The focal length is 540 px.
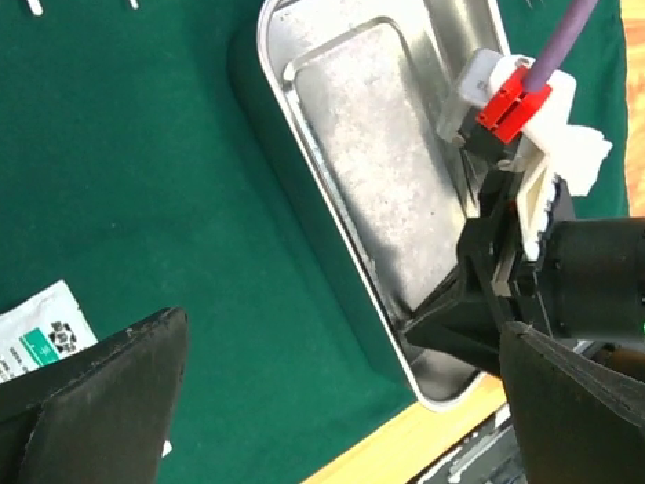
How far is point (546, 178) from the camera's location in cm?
20.5

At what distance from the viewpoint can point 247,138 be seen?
0.266m

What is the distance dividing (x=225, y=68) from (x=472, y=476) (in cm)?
33.2

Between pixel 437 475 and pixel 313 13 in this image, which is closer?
pixel 313 13

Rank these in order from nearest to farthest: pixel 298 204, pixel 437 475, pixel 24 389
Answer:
pixel 24 389 → pixel 298 204 → pixel 437 475

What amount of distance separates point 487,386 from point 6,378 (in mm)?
316

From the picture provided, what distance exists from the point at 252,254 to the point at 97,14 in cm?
12.4

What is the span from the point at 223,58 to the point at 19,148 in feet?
0.321

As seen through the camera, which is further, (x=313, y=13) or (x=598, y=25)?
(x=598, y=25)

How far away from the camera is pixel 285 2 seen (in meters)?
0.272

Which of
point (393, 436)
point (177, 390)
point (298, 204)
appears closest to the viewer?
point (177, 390)

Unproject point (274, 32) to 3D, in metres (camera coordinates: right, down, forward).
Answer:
(-0.024, -0.105, 0.273)

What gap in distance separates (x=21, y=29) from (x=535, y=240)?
0.218 meters

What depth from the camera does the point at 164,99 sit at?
0.242 m

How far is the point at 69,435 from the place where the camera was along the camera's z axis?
88 millimetres

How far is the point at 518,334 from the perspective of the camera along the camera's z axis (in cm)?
13.0

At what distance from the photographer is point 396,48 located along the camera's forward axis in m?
0.321

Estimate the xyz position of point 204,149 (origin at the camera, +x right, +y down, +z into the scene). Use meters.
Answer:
(-0.055, -0.043, 0.254)

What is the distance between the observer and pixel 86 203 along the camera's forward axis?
22.5 cm

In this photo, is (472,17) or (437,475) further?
(437,475)

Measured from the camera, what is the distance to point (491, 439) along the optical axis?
1.331ft

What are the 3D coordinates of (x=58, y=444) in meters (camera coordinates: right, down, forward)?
(-0.042, 0.032, 0.085)

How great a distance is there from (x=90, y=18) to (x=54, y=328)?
0.413 ft
